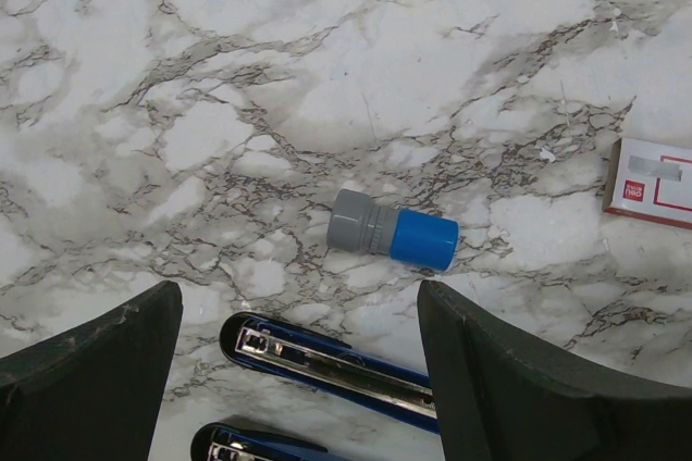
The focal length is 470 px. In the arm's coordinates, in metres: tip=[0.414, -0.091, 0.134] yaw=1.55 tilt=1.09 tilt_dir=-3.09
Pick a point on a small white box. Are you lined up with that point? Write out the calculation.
Small white box: at (677, 187)
Spot straight below the gripper: (337, 310)
Gap right in the image ≈ 0.177 m
Gap up in the image ≈ 0.060 m
Image right, in the arm's axes = (cos(yaw), sin(yaw)) = (cos(1.55), sin(1.55)) = (0.021, 1.000)
Image up, in the arm's axes = (-sin(yaw), cos(yaw)) = (-1.000, 0.021)
Move = gap right × image right + gap up × image up = 0.177 × (0.021, 1.000) + 0.060 × (-1.000, 0.021) = (-0.056, 0.178) m
New position = tip + move = (0.414, -0.091) + (-0.056, 0.178) = (0.358, 0.087) m
Distance to move = √((-0.056)² + 0.178²) = 0.187 m
Lined up (within 0.02 m)? 0.187 ≥ 0.02, so no
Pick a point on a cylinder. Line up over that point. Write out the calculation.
Cylinder: at (410, 236)
Spot straight below the gripper: (337, 310)
Gap right in the image ≈ 0.039 m
Gap up in the image ≈ 0.036 m
Image right, in the arm's axes = (cos(yaw), sin(yaw)) = (cos(1.55), sin(1.55)) = (0.021, 1.000)
Image up, in the arm's axes = (-sin(yaw), cos(yaw)) = (-1.000, 0.021)
Move = gap right × image right + gap up × image up = 0.039 × (0.021, 1.000) + 0.036 × (-1.000, 0.021) = (-0.035, 0.040) m
New position = tip + move = (0.414, -0.091) + (-0.035, 0.040) = (0.379, -0.051) m
Distance to move = √((-0.035)² + 0.040²) = 0.053 m
Lined up before moving (within 0.02 m)? 0.053 ≥ 0.02, so no
